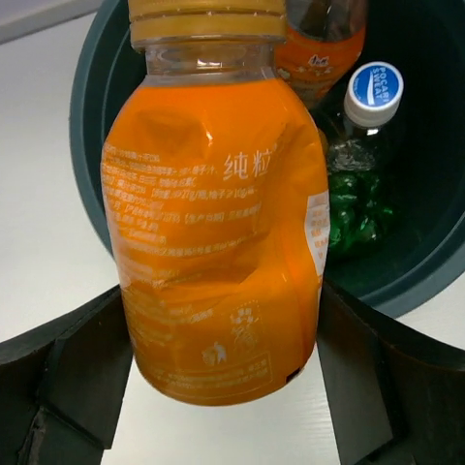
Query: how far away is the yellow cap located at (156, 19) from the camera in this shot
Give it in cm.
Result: Roughly 9.4 cm.
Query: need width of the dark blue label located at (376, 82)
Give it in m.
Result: Something like 0.021 m.
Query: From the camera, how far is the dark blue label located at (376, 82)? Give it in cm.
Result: Looks like 18.4 cm.
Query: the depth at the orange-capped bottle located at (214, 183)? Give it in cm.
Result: The orange-capped bottle located at (214, 183) sits about 9.5 cm away.
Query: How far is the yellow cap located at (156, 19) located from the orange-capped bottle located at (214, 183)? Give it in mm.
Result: It comes to 43 mm.
